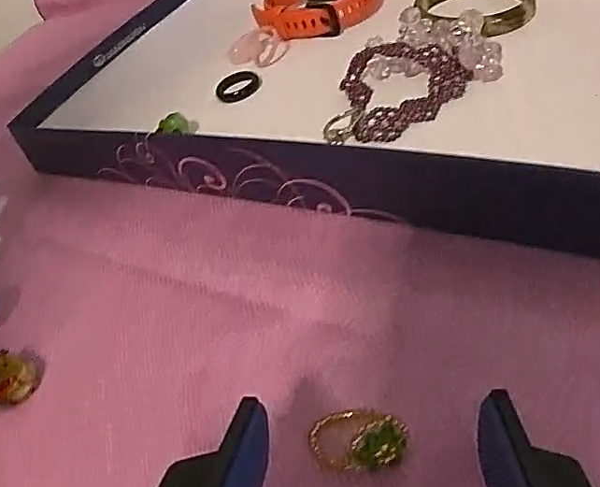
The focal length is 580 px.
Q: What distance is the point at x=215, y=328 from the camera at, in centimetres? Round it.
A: 18 centimetres
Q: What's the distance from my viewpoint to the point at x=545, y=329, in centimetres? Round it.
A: 14 centimetres
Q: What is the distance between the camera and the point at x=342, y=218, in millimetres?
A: 191 millimetres
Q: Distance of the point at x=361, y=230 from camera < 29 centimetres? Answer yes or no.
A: Yes
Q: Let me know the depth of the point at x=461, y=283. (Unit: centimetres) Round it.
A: 16 centimetres
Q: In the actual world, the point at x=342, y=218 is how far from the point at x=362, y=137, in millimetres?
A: 40 millimetres
